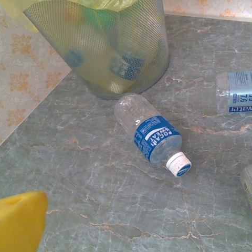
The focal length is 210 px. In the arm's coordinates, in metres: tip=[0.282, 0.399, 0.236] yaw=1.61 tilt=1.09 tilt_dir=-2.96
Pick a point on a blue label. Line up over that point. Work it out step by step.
Blue label: at (153, 136)
Spot straight below the gripper: (197, 244)
Offset right in the picture ≈ -0.038 m
Offset up in the picture ≈ 0.130 m
Picture right, in the arm's axes = (cos(yaw), sin(yaw)) = (cos(1.61), sin(1.61)) = (-0.039, 0.999)
Picture up, in the arm's axes = (-sin(yaw), cos(yaw)) = (-0.999, -0.039)
Move = offset right × picture right + offset up × picture up = -0.038 × (-0.039, 0.999) + 0.130 × (-0.999, -0.039) = (-0.128, -0.043) m
Goal = tip + move = (0.282, 0.399) + (-0.128, -0.043) = (0.154, 0.356) m
Length of the move = √((-0.128)² + (-0.043)²) = 0.135 m
Lined up to begin with (within 0.02 m)? 0.135 ≥ 0.02, so no
